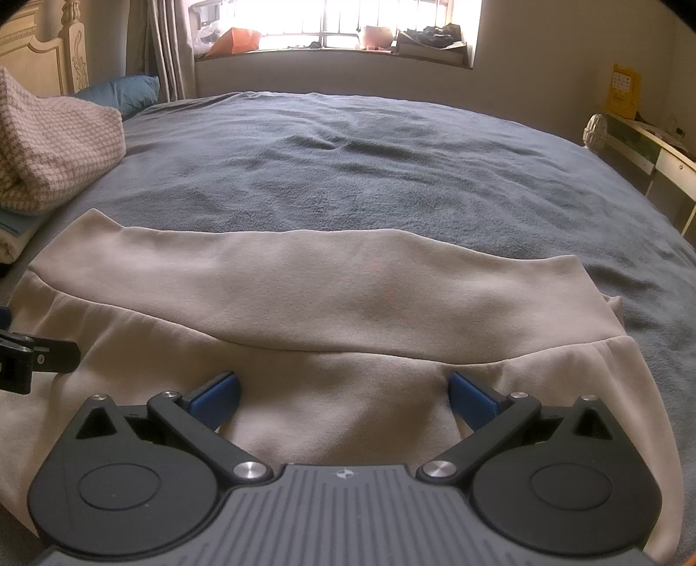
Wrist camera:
Looking at this photo, what's the depth of the spot at pixel <520, 275> (cm)?
19.9
What distance is the spot at pixel <359, 218> from the camera at (cm)?
28.0
For the spot at pixel <402, 327> and the spot at pixel <350, 157>, whose distance to the camera is larger?
spot at pixel <350, 157>
Find which of the spot at pixel <404, 90> and the spot at pixel <583, 176> lies farther from the camera.
spot at pixel <404, 90>
Depth reading at the spot at pixel <568, 398> (cm)?
13.0
Distance from the spot at pixel <359, 218> to the spot at pixel <568, 398> (cm)?
21.7
Compute the norm of the vector from the spot at pixel <520, 275> to the spot at pixel <404, 90>. Answer in cm.
149.4
